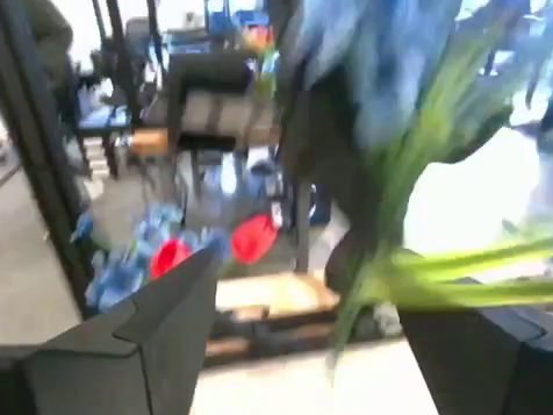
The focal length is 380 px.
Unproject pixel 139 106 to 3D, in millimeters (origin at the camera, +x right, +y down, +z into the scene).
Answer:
(-573, -425, 1577)

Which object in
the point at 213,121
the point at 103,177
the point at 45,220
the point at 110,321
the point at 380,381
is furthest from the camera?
the point at 103,177

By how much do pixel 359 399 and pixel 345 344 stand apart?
0.293 ft

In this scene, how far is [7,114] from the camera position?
340mm

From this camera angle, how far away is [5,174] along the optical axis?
3138mm

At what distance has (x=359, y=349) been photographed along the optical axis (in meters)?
0.58

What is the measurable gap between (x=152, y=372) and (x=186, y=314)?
1.6cm

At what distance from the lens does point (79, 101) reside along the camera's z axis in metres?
1.55

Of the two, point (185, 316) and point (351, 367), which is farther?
point (351, 367)

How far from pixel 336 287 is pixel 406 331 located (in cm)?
44.8

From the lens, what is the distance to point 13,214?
8.361 feet

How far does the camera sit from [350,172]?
0.544 feet

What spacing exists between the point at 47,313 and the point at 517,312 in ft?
6.71

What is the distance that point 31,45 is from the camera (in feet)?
1.08

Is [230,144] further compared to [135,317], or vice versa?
[230,144]

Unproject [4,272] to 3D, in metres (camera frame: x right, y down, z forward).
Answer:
(-1.461, 0.349, 2.009)

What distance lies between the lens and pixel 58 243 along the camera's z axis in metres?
0.41

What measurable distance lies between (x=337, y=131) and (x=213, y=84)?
0.220ft

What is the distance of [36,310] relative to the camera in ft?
5.73

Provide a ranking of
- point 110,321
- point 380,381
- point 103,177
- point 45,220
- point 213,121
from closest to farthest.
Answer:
point 110,321 → point 213,121 → point 45,220 → point 380,381 → point 103,177

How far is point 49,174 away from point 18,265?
2092mm

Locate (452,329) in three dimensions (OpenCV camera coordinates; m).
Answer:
(0.036, 0.025, 0.077)
